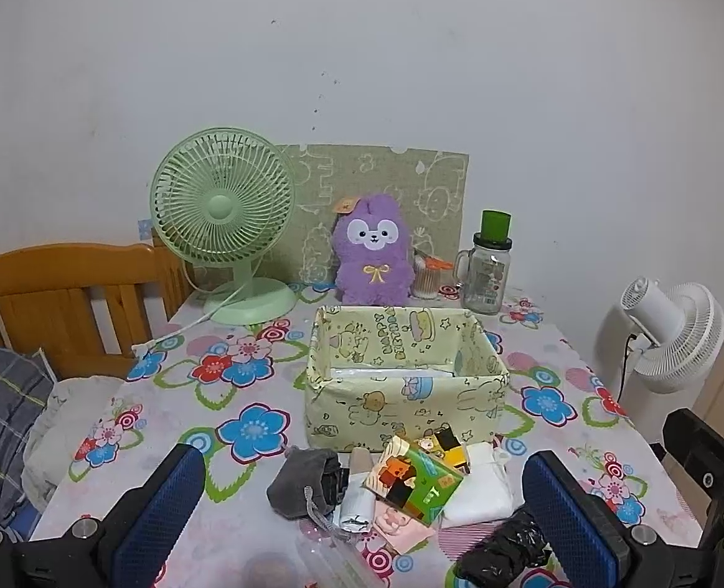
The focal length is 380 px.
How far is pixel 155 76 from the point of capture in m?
0.60

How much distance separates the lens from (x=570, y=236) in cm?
78.4

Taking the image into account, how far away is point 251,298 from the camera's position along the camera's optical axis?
0.68 m

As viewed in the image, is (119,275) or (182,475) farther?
(119,275)

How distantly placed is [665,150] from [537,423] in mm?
815

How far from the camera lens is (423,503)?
11.19 inches

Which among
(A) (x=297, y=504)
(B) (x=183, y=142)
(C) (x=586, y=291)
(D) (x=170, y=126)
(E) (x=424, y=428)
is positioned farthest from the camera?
(C) (x=586, y=291)

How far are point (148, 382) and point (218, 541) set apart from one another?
11.09 inches

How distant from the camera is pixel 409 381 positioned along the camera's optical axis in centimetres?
33.8

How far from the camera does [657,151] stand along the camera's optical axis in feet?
2.28

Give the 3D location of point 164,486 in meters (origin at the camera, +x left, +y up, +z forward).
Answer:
(0.051, -0.048, 0.079)

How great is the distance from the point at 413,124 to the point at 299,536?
27.32 inches

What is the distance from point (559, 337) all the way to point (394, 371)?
33.9cm

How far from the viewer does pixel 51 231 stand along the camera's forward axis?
70.1 cm

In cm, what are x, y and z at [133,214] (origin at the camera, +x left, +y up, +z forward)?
(49.2, 18.5, 71.5)

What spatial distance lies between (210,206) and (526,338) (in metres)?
0.55

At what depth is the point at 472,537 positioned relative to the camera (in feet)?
0.92

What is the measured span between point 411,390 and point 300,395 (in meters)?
0.18

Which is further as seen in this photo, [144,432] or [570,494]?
[144,432]

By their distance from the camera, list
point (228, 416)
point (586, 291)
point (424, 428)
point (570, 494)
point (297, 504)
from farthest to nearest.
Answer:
point (586, 291) → point (228, 416) → point (424, 428) → point (297, 504) → point (570, 494)

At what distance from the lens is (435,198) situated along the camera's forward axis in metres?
0.75

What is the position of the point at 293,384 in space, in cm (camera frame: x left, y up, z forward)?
(9.0, -11.8, 48.7)
